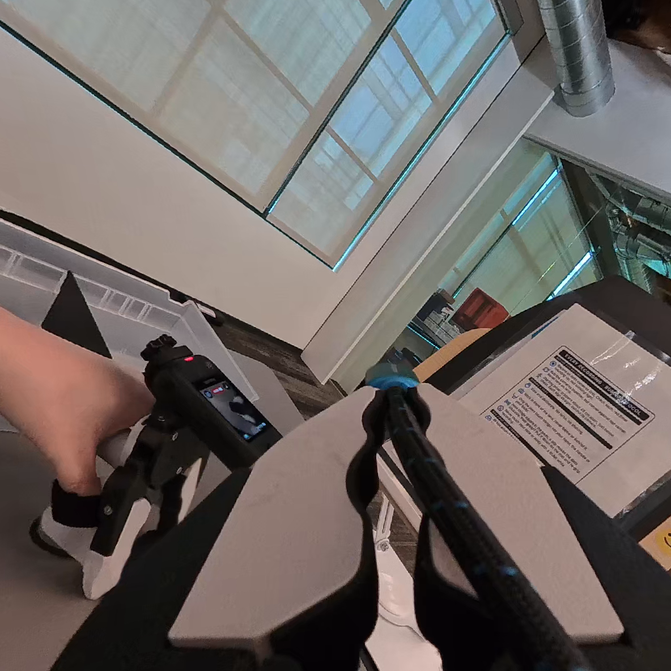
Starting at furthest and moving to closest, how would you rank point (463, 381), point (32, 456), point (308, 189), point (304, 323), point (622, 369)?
point (304, 323)
point (308, 189)
point (463, 381)
point (622, 369)
point (32, 456)

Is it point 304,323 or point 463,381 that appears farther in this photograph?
point 304,323

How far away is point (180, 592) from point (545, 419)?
462 mm

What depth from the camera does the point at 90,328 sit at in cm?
52.2

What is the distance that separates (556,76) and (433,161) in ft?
3.22

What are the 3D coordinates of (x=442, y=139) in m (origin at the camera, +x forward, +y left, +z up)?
(3.623, -0.829, 1.415)

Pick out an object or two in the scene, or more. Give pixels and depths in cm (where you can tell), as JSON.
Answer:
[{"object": "laminated printed sheet", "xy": [594, 403], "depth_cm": 44.1}, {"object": "window", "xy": [211, 21]}, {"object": "black braided HDMI cable", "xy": [476, 544]}]

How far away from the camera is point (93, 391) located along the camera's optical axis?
0.32 meters

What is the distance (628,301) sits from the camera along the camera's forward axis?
561 millimetres

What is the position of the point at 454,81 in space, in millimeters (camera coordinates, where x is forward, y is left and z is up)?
(3540, -881, 1764)

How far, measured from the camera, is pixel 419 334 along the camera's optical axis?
4.09 meters

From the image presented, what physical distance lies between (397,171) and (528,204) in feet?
5.38

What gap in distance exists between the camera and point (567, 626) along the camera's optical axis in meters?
0.06

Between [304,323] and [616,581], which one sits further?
[304,323]

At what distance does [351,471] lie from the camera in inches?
3.62

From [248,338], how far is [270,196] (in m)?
0.98

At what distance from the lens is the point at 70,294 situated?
1.853 feet

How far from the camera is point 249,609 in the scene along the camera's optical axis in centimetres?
6.4
